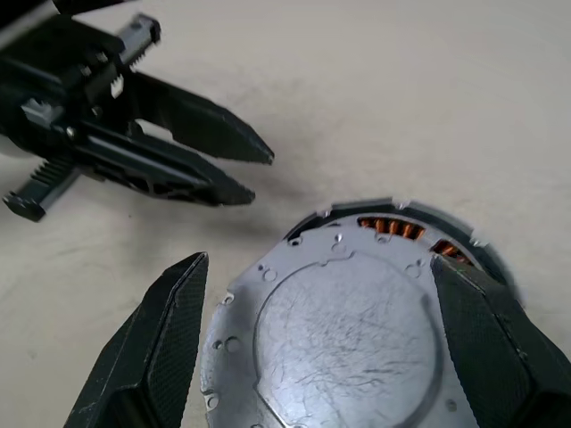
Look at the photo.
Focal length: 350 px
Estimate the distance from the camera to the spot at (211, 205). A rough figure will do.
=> about 6 inches
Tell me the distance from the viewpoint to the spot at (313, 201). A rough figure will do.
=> about 7 inches
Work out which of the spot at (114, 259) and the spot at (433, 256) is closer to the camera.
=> the spot at (433, 256)
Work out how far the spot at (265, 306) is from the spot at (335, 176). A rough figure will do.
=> about 4 inches
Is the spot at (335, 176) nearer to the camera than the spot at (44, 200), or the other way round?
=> the spot at (44, 200)
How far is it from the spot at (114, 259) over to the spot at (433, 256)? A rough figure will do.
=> about 6 inches
